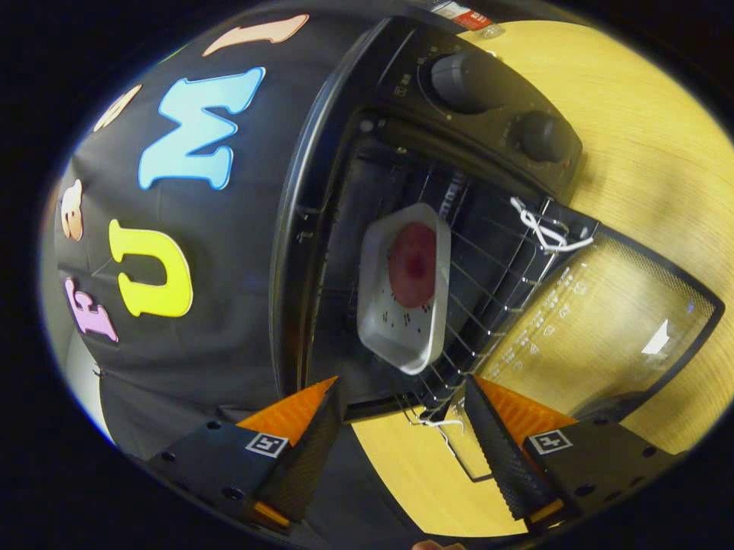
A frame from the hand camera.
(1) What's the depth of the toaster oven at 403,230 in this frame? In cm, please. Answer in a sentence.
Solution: The range from the camera to the toaster oven at 403,230 is 22.4 cm.
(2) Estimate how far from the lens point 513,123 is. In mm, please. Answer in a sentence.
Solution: The camera sees point 513,123 at a depth of 87 mm.
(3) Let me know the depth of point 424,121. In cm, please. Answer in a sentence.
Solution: The camera sees point 424,121 at a depth of 8.2 cm.
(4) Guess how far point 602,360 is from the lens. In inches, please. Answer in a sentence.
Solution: The estimated depth of point 602,360 from the camera is 4.1 in.
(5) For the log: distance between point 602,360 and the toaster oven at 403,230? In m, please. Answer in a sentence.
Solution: The straight-line distance between point 602,360 and the toaster oven at 403,230 is 0.216 m.
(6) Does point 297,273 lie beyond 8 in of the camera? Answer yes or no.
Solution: no
